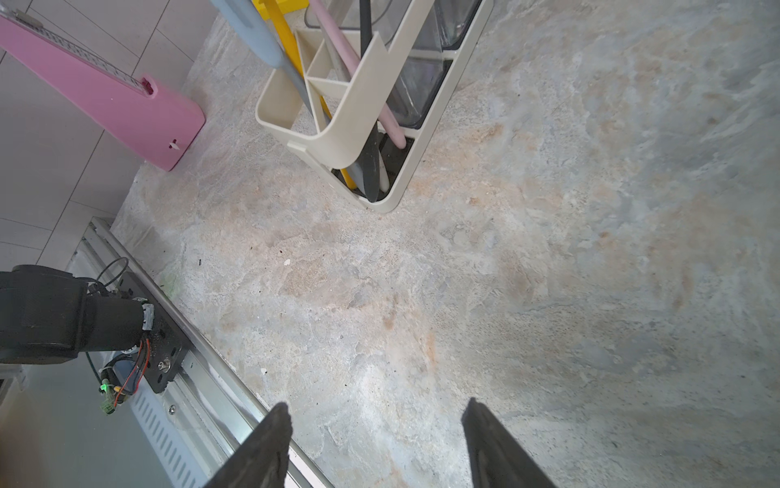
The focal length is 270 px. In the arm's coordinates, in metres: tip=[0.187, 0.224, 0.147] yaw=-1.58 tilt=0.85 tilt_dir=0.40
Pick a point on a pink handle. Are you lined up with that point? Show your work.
Pink handle: at (333, 33)
Spot straight below the gripper: (452, 377)
Offset right in the picture ≈ -0.039 m
Offset up in the picture ≈ 0.205 m
Picture right, in the arm's axes = (cos(yaw), sin(yaw)) = (cos(-1.58), sin(-1.58)) = (-0.009, -1.000)
Picture up, in the arm's axes = (-sin(yaw), cos(yaw)) = (1.000, -0.009)
Move = offset right * picture right + offset up * picture up = -0.039 * (-0.009, -1.000) + 0.205 * (1.000, -0.009) = (0.205, 0.037) m
Target = tip + move = (0.187, 0.224) + (0.205, 0.037) = (0.392, 0.261) m
Distance to move = sqrt(0.205^2 + 0.037^2) = 0.208 m
Lined up (within 0.02 m)? 0.208 >= 0.02, so no
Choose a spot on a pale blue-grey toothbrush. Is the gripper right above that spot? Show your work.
Pale blue-grey toothbrush: at (262, 40)
Spot straight below the gripper: (452, 377)
Offset right in the picture ≈ -0.080 m
Offset up in the picture ≈ 0.197 m
Picture right, in the arm's axes = (cos(yaw), sin(yaw)) = (cos(-1.58), sin(-1.58)) = (-0.009, -1.000)
Picture up, in the arm's axes = (-sin(yaw), cos(yaw)) = (1.000, -0.009)
Move = offset right * picture right + offset up * picture up = -0.080 * (-0.009, -1.000) + 0.197 * (1.000, -0.009) = (0.198, 0.078) m
Target = tip + move = (0.187, 0.224) + (0.198, 0.078) = (0.385, 0.302) m
Distance to move = sqrt(0.198^2 + 0.078^2) = 0.213 m
Lined up (within 0.02 m)? 0.213 >= 0.02, so no
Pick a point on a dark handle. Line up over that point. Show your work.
Dark handle: at (371, 160)
Spot straight below the gripper: (452, 377)
Offset right in the picture ≈ -0.042 m
Offset up in the picture ≈ 0.157 m
Picture right, in the arm's axes = (cos(yaw), sin(yaw)) = (cos(-1.58), sin(-1.58)) = (-0.009, -1.000)
Picture up, in the arm's axes = (-sin(yaw), cos(yaw)) = (1.000, -0.009)
Move = offset right * picture right + offset up * picture up = -0.042 * (-0.009, -1.000) + 0.157 * (1.000, -0.009) = (0.157, 0.041) m
Target = tip + move = (0.187, 0.224) + (0.157, 0.041) = (0.344, 0.265) m
Distance to move = sqrt(0.157^2 + 0.041^2) = 0.162 m
Lined up to begin with (within 0.02 m)? 0.162 >= 0.02, so no
